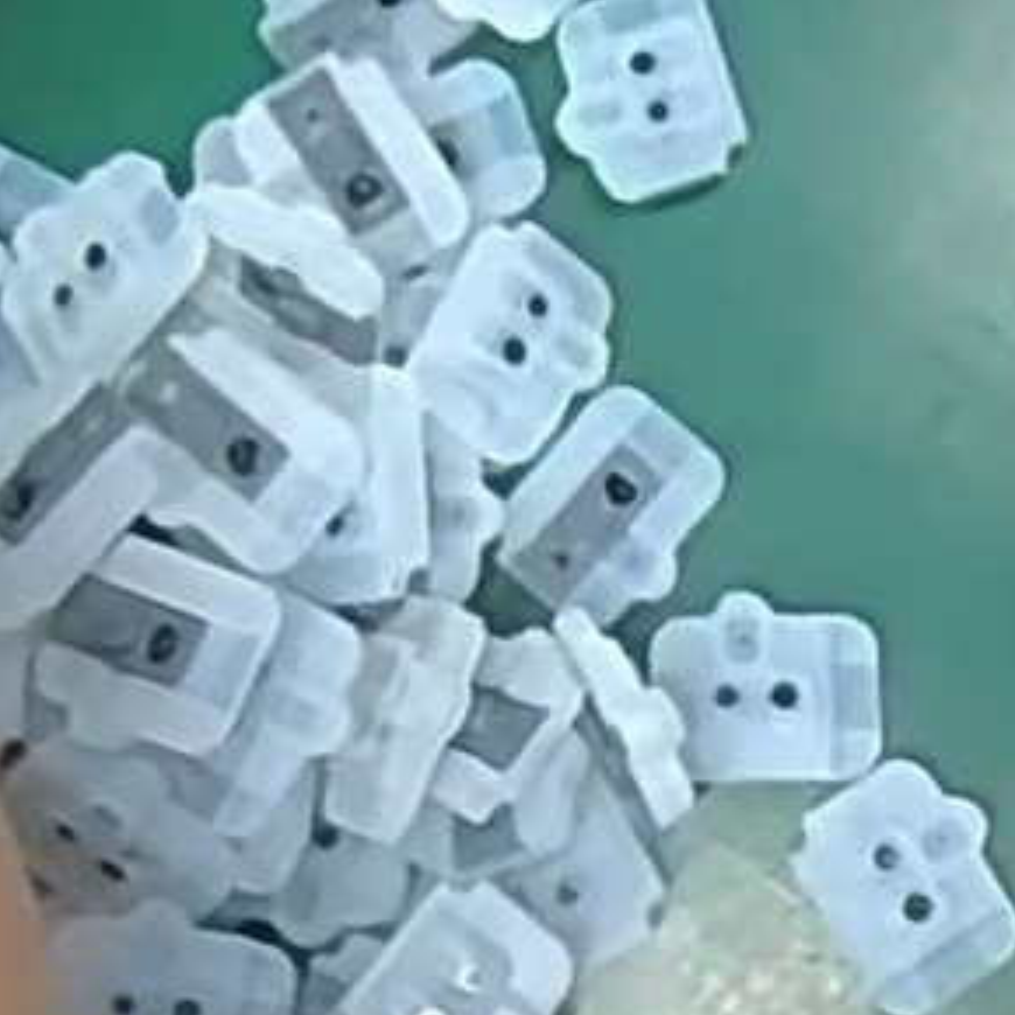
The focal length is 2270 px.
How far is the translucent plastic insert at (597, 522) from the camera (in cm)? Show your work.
Edge pixels: (691, 429), (541, 606)
Actual span ≈ 2.2 cm
Apparent span = sqrt((691 - 541)^2 + (606 - 429)^2) = 232 px
Depth = focal length * actual span / apparent span = 2270 * 2.2 / 232 = 21.5 cm
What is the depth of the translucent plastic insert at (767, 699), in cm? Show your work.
Edge pixels: (649, 676), (880, 676)
Actual span ≈ 2.2 cm
Apparent span = 880 - 649 = 231 px
Depth = focal length * actual span / apparent span = 2270 * 2.2 / 231 = 21.6 cm
